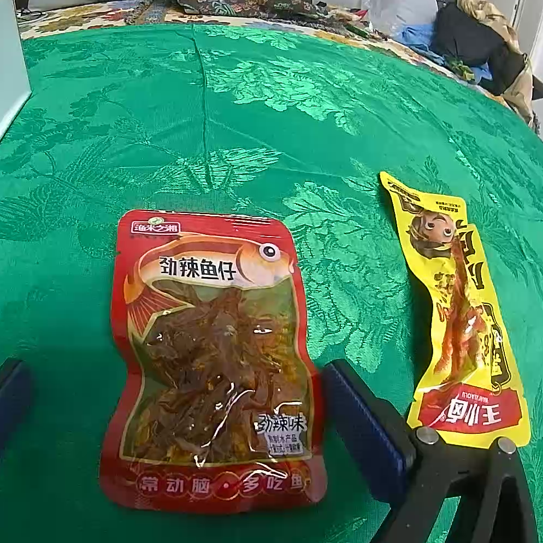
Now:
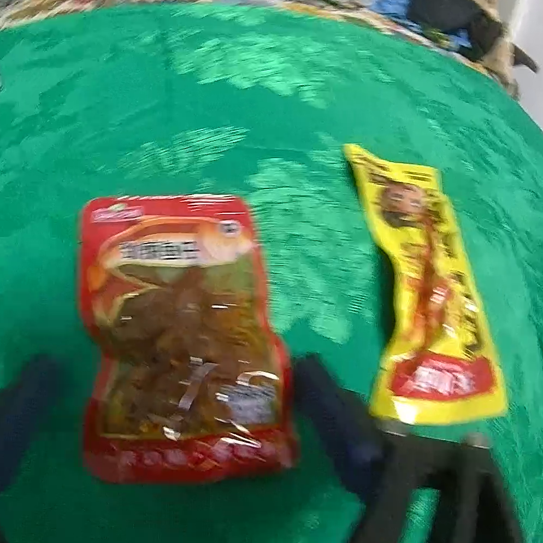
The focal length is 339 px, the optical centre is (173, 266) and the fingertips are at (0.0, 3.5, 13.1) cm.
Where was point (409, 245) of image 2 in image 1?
[441, 275]
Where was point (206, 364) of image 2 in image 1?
[240, 390]
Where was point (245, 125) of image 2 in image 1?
[279, 148]
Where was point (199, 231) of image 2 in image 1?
[238, 252]
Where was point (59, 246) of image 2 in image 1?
[85, 256]
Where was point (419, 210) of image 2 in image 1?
[451, 240]
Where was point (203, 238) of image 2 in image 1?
[242, 259]
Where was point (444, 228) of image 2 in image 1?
[472, 258]
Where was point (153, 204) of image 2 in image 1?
[191, 221]
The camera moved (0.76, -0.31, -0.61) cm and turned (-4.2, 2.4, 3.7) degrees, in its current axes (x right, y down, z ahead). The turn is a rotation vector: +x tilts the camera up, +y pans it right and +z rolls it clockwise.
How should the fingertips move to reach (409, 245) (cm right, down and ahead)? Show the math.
In image 1: (441, 275)
Lens distortion: too large to triangulate
Estimated depth ≈ 13.8 cm
Right of the camera ≈ 11.7 cm
Down from the camera ≈ -1.0 cm
From the fingertips = (right, down, depth) − fingertips = (11.7, -1.0, 13.8) − (0.0, 3.5, 13.1) = (11.7, -4.5, 0.7) cm
Is that point where the fingertips would close? no
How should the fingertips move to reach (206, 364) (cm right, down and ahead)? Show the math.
In image 1: (240, 390)
Lens distortion: too large to triangulate
Estimated depth ≈ 10.7 cm
Right of the camera = (x − centre x) × depth / focal length = (206 − 173) × 10.7 / 339 = 1.0 cm
Down from the camera = (y − centre y) × depth / focal length = (364 − 266) × 10.7 / 339 = 3.1 cm
From the fingertips = (right, down, depth) − fingertips = (1.0, 3.1, 10.7) − (0.0, 3.5, 13.1) = (1.0, -0.4, -2.4) cm
Is that point where the fingertips would close? yes
